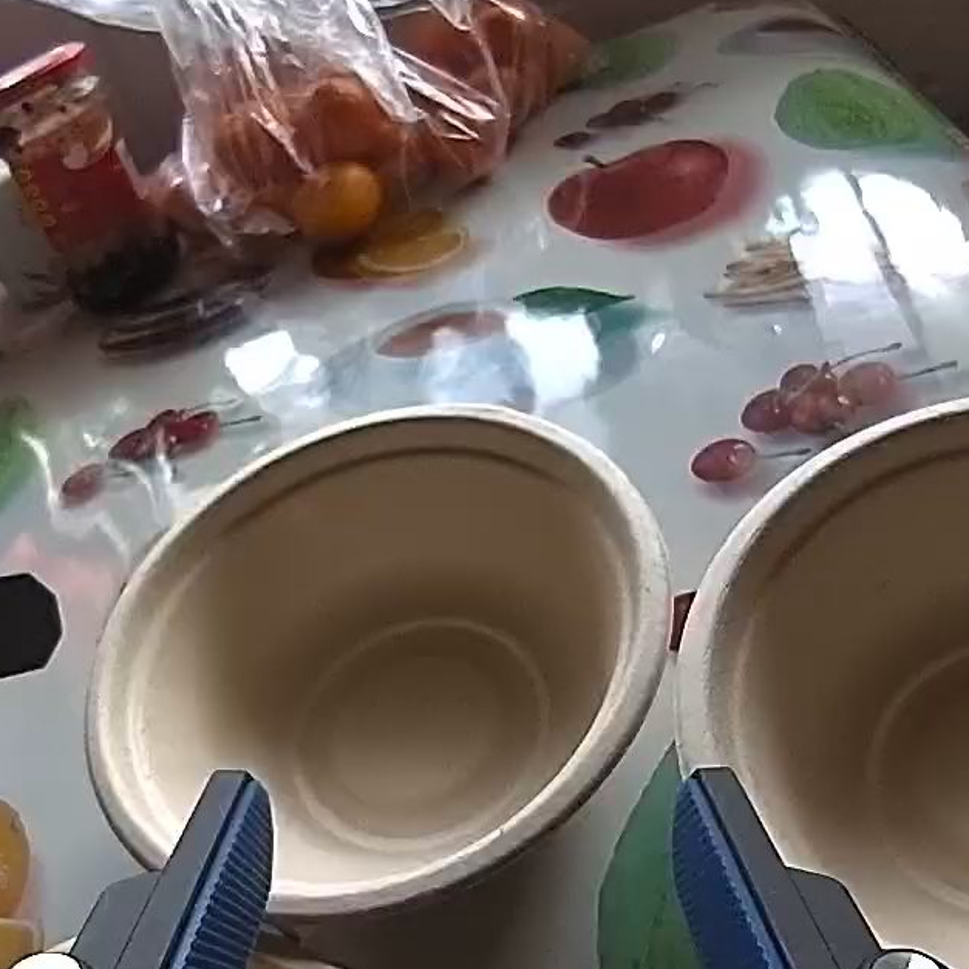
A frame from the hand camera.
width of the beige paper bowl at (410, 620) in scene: 13 centimeters
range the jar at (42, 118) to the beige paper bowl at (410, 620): 32 centimeters
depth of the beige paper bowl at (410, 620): 25 centimeters
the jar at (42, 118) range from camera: 39 centimeters
